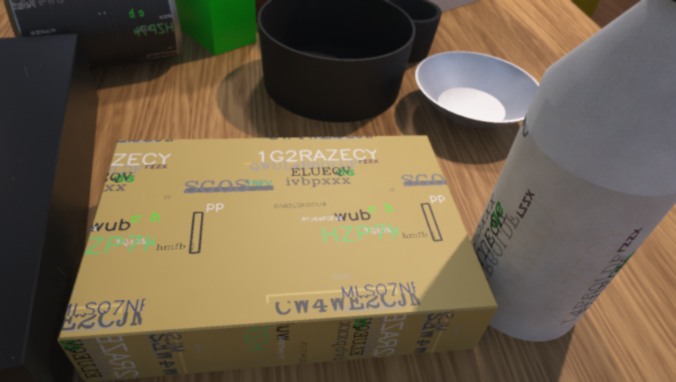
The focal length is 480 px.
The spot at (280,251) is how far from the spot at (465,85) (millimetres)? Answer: approx. 252mm
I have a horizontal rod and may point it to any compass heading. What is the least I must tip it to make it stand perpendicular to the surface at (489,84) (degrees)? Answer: approx. 50 degrees
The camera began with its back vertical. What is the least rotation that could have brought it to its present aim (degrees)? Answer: approx. 44 degrees
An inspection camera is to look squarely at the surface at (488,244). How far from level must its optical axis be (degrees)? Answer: approx. 0 degrees
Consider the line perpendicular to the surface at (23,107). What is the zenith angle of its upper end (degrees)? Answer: approx. 0 degrees
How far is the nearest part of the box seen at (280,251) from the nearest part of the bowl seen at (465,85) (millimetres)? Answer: approx. 51mm
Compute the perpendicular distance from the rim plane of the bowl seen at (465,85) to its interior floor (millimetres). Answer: approx. 21mm
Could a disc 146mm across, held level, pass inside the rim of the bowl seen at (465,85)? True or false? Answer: false
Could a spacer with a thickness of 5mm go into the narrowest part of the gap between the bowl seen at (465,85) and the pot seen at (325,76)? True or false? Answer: true
